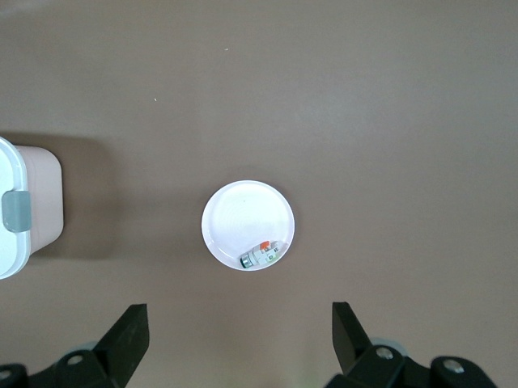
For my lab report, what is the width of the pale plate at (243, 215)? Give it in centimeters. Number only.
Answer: 18.5
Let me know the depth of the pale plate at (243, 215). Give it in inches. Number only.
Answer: 24.8
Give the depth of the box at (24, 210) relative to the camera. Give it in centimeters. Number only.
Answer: 49.0
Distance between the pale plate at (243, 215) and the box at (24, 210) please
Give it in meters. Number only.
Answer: 0.366
